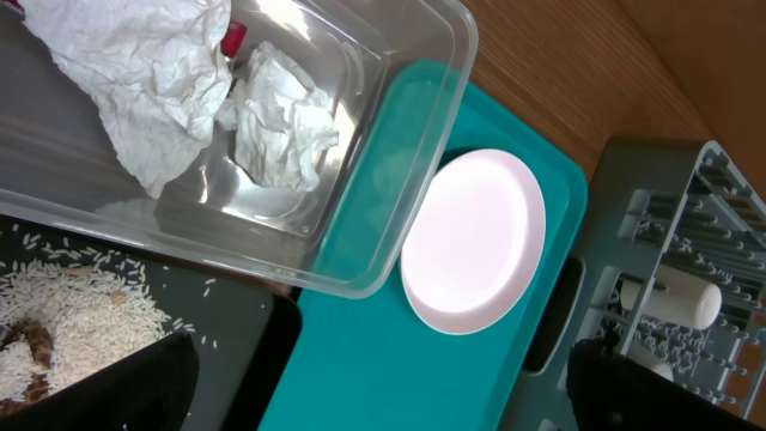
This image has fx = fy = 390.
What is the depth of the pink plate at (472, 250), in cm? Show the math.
True size ≈ 19.1 cm
Opposite edges: (436, 330), (514, 157)
Size in the image = √((514 - 436)² + (330 - 157)²) = 190 px
Depth = focal length · true size / size in the image = 390 · 19.1 / 190 = 39.2 cm
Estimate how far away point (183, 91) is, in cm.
21.7
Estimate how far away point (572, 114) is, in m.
0.456
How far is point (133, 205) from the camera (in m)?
0.251
